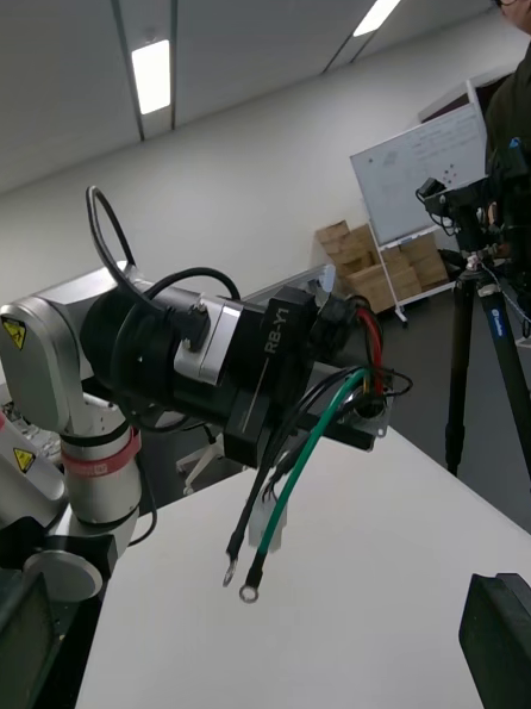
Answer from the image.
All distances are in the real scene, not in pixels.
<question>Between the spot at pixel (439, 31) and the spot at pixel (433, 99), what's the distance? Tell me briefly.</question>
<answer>Roughly 0.73 meters in a straight line.</answer>
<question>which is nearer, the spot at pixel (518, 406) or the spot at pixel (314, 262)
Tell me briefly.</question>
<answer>The spot at pixel (518, 406).</answer>
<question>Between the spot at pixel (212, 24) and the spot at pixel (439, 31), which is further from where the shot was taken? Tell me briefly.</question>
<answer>It's the spot at pixel (439, 31).</answer>
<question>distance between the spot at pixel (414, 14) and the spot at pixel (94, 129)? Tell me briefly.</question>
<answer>Roughly 3.23 meters in a straight line.</answer>
